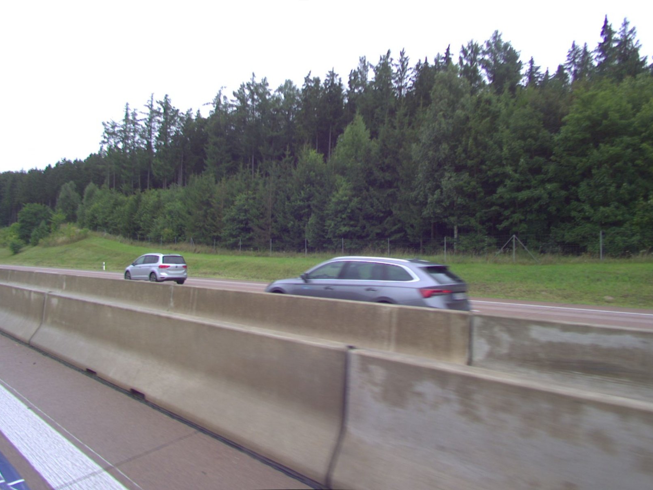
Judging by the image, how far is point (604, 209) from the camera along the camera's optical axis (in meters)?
27.1

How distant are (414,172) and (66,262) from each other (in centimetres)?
5975

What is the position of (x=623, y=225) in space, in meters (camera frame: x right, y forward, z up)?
(19.34, 27.59, 1.25)

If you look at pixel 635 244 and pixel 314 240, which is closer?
pixel 635 244

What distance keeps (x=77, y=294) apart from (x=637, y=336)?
12056 mm

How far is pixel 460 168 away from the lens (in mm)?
39056

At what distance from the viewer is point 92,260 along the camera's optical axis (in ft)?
202

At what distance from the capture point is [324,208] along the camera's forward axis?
43.5 m

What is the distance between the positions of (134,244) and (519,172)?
201ft

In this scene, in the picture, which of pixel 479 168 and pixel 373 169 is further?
pixel 373 169

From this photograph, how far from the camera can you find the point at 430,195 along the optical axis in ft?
114

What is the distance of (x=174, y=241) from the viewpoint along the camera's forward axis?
64514 millimetres

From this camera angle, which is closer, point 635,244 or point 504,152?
point 635,244

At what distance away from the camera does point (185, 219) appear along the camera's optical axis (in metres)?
59.6

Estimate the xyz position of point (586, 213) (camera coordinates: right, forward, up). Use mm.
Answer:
(17262, 28014, 2021)

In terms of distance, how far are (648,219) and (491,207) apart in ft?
30.5

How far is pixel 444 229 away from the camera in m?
42.6

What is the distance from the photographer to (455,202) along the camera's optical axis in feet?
119

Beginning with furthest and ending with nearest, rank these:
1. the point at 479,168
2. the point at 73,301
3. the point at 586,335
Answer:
the point at 479,168, the point at 73,301, the point at 586,335

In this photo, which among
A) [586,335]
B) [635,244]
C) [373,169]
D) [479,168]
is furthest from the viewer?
[373,169]

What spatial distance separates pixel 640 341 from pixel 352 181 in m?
46.0

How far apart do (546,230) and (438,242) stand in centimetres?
832

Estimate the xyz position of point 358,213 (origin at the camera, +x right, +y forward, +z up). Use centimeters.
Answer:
(305, 4025, 303)
